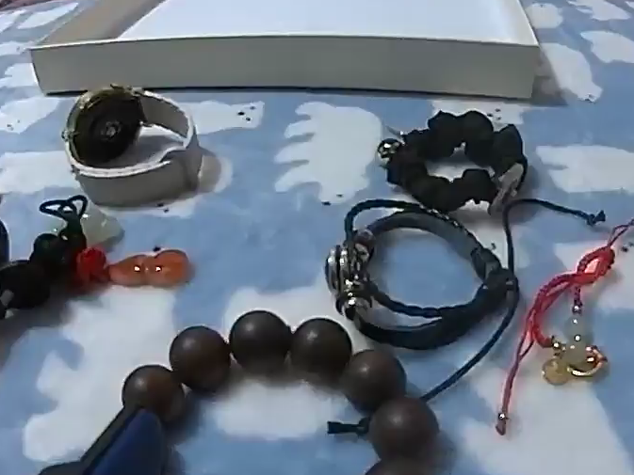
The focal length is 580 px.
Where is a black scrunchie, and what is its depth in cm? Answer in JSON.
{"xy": [493, 148], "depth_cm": 26.0}
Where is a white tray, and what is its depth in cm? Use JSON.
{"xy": [467, 46], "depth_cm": 30.8}
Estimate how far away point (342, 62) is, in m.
0.32
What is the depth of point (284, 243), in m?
0.22
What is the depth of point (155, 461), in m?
0.10
